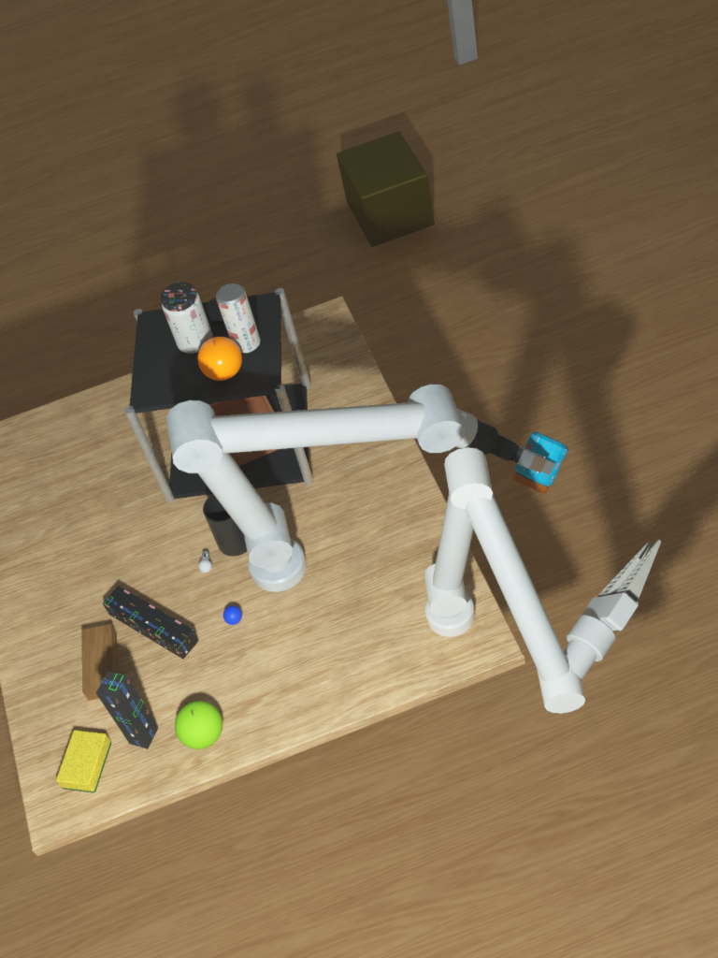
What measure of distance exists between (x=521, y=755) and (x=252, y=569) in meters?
0.934

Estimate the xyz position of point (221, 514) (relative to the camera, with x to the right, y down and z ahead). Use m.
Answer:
(-0.261, 0.066, 2.481)

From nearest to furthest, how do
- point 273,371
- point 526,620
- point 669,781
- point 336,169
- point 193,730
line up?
point 526,620
point 193,730
point 273,371
point 669,781
point 336,169

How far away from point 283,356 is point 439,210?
155.8 centimetres

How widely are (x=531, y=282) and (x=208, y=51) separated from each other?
178.4cm

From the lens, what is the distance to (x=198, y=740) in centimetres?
219.4

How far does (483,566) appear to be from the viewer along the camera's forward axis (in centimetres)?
331.9

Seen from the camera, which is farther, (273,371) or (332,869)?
(332,869)

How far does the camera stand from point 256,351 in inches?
94.99

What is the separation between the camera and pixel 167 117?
4.692m

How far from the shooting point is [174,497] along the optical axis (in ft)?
8.478

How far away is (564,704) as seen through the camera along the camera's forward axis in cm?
207.4

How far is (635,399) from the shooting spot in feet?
11.711

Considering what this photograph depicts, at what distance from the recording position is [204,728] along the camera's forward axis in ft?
7.193

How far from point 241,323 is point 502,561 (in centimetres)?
67.8

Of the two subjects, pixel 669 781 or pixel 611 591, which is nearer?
pixel 611 591

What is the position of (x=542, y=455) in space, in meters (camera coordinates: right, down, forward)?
(0.327, -0.042, 2.333)
